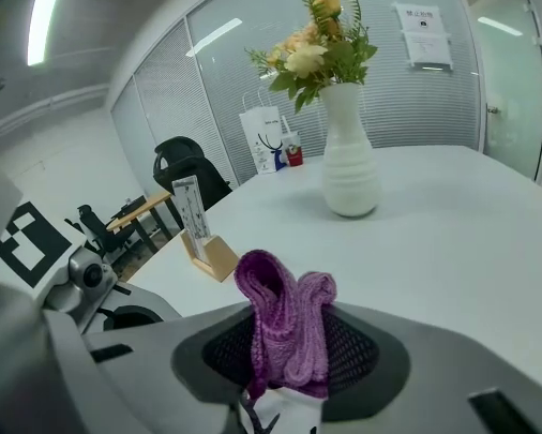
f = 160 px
Depth of the purple cloth near (287, 325) from the viewer? -> 7.7 centimeters
Straight-line distance, the spot at (286, 153) to the purple cloth near (287, 325)? -> 72.1 centimeters
Distance of the spot at (142, 198) from the lens? -> 158.2 centimeters
